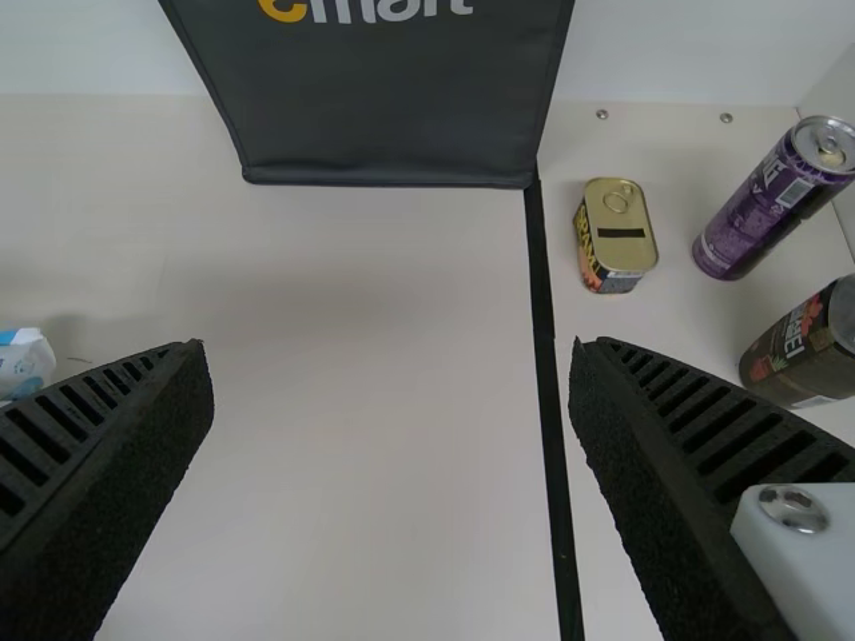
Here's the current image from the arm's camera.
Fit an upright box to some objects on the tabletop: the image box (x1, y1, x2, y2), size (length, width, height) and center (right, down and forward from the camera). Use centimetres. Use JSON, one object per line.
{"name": "gold tin can", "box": [574, 178, 659, 294], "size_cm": [10.3, 6.1, 4.8], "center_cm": [16.9, -7.4, 48.7]}

